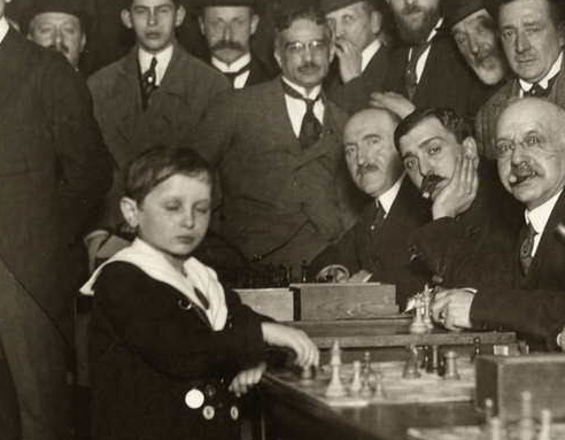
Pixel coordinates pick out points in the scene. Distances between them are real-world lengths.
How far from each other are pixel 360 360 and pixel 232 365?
398 millimetres

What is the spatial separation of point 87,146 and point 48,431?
1152mm

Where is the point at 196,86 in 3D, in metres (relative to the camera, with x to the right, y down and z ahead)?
(-0.42, -0.65, 7.23)

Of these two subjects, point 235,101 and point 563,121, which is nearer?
point 563,121

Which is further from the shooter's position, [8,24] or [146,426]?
[8,24]

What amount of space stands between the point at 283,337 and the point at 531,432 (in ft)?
3.99

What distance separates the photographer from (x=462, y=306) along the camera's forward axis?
4.36 metres

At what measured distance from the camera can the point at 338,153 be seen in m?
6.62

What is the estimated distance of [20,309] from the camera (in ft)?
18.8

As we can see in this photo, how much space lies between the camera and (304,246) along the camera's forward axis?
660 cm

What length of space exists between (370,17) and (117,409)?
391cm

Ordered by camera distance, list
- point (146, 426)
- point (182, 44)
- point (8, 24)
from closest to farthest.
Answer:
point (146, 426) < point (8, 24) < point (182, 44)

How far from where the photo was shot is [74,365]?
236 inches

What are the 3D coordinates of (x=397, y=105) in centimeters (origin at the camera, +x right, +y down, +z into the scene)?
(48, -48, 628)

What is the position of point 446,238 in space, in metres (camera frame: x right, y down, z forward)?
(0.57, 0.07, 5.23)

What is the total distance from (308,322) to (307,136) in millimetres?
2161

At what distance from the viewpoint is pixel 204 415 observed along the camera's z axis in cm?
361

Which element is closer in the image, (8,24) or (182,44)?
(8,24)

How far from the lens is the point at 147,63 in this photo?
287 inches

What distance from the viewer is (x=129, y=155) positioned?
7260 mm

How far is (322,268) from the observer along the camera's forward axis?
591cm

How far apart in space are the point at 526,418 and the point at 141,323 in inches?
49.1

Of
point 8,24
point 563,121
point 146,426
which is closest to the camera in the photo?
point 146,426
